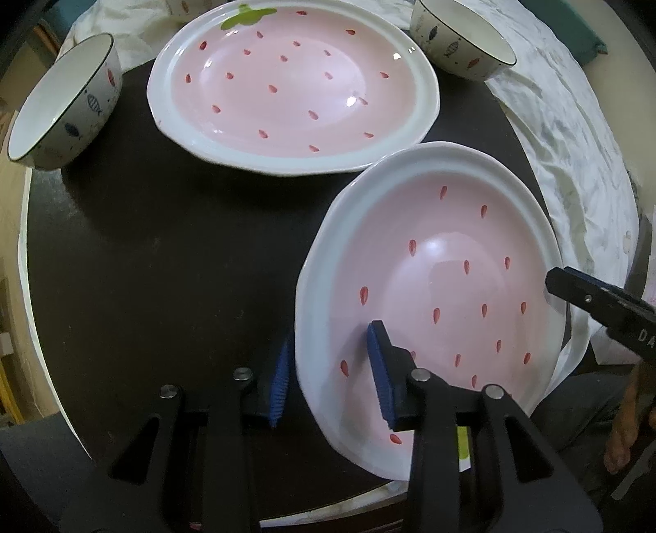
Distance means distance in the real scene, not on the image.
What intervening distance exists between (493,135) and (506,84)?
113 millimetres

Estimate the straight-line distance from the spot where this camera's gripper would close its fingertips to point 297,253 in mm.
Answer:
45

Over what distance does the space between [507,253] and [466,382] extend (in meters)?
0.095

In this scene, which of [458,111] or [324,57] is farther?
[458,111]

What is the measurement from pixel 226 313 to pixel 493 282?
17.2 cm

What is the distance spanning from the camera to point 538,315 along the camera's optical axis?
14.1cm

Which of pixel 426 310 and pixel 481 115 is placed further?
pixel 481 115

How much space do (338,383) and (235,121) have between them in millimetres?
159

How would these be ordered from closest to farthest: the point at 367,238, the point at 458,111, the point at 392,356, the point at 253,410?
the point at 253,410
the point at 392,356
the point at 367,238
the point at 458,111

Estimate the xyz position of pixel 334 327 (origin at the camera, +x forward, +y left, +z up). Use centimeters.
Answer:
(11.1, -0.2, -2.9)

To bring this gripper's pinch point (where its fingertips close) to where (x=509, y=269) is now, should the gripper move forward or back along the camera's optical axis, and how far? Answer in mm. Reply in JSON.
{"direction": "forward", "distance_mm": 20}

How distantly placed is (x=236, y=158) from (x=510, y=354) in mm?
219

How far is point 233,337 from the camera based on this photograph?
0.425ft

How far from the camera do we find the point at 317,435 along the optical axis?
13.4cm

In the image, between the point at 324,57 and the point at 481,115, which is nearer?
the point at 324,57

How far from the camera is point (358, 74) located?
0.506 feet

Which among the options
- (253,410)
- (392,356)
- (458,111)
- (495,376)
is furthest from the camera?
(458,111)

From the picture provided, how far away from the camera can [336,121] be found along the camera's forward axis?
0.481 ft

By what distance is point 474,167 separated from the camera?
0.425 ft

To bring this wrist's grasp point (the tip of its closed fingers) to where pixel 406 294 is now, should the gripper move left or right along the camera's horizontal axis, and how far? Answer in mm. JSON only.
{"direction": "right", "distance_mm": 43}

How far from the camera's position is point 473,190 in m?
0.138

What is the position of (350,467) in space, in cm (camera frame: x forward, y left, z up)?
(13.5, -1.5, -14.4)

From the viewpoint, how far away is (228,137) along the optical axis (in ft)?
0.406

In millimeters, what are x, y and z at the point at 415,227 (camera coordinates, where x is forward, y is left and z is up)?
(137, -49, 20)

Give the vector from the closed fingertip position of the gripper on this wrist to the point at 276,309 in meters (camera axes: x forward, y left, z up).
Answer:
(0.005, 0.029, 0.009)

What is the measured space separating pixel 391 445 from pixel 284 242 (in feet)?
0.424

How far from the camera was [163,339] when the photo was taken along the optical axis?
0.121 m
